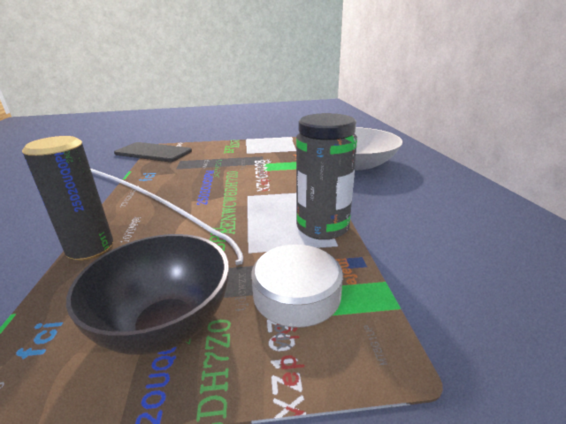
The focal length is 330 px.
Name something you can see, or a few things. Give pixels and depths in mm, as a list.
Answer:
- jar (325, 174): 363 mm
- phone (153, 151): 708 mm
- can (296, 285): 287 mm

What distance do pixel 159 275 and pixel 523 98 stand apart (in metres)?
0.556

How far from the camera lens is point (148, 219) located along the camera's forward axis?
1.529ft

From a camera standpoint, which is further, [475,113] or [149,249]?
[475,113]

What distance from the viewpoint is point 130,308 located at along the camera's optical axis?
0.306 m

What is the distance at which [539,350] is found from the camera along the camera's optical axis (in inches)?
10.58

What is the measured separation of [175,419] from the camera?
22.4 cm

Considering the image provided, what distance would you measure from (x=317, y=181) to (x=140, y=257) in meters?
0.200

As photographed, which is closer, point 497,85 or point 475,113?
point 497,85

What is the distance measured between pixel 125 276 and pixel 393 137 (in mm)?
528

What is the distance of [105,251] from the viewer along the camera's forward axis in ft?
1.299

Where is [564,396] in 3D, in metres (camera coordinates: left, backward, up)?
(-0.201, -0.235, -0.131)

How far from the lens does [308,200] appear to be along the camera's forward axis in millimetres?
387

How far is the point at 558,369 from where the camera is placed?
0.831 ft

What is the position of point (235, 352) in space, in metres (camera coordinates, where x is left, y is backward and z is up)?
(0.039, -0.269, -0.115)

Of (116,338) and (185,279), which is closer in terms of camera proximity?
(116,338)

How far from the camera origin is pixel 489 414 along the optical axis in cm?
22.5

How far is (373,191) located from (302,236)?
183 millimetres
